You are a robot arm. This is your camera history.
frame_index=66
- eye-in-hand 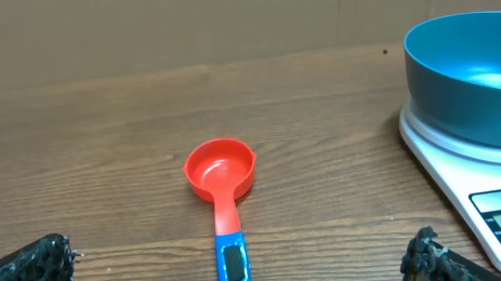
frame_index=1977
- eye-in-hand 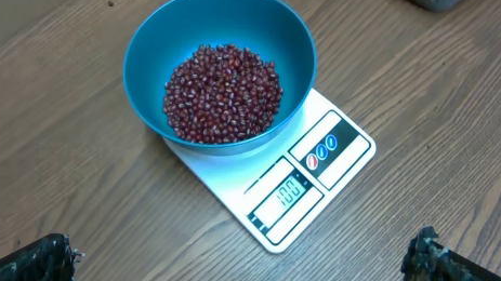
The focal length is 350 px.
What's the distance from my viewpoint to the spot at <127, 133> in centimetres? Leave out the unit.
38.8
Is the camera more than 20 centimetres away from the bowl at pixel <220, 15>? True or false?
true
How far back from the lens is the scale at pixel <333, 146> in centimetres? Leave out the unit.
35.2
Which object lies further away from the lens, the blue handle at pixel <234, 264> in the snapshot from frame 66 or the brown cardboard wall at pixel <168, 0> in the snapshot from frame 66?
brown cardboard wall
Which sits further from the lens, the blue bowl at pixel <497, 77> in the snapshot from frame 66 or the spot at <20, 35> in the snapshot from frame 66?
spot at <20, 35> in the snapshot from frame 66
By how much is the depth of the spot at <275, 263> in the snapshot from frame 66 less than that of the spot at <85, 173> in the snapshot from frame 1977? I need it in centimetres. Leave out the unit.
10.4
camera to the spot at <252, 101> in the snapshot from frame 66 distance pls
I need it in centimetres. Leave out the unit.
46.7
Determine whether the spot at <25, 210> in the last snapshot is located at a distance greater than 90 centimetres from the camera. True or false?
false
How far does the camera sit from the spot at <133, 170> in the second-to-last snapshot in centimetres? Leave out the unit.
37.6
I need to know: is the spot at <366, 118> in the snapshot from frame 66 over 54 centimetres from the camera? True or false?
false
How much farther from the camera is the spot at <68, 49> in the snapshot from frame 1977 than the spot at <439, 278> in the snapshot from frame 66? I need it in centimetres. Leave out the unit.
35.7
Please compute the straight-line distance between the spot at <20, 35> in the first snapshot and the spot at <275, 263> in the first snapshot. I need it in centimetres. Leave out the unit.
54.5
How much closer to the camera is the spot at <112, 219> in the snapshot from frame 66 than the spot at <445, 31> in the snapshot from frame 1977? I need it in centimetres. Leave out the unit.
10.6
